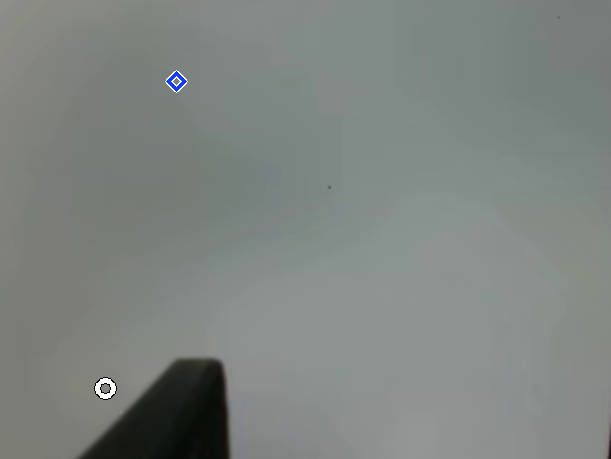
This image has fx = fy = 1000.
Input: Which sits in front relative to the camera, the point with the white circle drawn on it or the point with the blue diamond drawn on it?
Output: the point with the white circle drawn on it
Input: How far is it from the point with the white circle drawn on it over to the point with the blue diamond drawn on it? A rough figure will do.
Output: about 15 centimetres
